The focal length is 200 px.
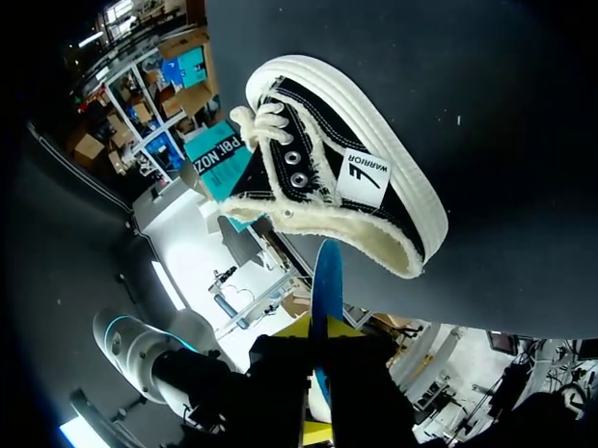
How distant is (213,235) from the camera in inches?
137.72

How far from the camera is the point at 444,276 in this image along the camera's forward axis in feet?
0.580

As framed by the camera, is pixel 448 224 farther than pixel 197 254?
No

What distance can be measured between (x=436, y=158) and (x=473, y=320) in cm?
20.2

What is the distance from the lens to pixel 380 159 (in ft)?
0.419

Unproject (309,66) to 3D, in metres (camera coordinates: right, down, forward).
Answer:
(0.005, -0.134, 0.134)

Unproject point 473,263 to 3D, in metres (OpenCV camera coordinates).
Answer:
(0.157, 0.033, 0.131)

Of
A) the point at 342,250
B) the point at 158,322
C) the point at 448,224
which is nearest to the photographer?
the point at 448,224

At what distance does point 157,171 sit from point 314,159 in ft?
13.199

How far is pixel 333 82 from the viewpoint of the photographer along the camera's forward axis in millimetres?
131

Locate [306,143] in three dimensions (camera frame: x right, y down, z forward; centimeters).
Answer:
(0.4, -5.8, 13.8)

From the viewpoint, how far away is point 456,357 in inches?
54.00

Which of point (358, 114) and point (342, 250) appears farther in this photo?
point (342, 250)

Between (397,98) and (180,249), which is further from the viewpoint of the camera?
(180,249)

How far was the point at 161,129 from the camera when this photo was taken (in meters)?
2.164

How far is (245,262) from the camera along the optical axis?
3215 mm

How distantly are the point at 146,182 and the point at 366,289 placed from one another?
440.9 centimetres

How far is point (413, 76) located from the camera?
9.1 cm

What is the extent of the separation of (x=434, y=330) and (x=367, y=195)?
1.944 m

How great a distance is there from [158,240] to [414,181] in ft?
14.553

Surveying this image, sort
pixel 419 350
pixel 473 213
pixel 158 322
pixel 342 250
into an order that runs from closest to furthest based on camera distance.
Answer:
pixel 473 213 < pixel 342 250 < pixel 419 350 < pixel 158 322

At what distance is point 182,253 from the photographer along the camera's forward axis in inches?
133.59

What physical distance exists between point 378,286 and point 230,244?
10.581ft
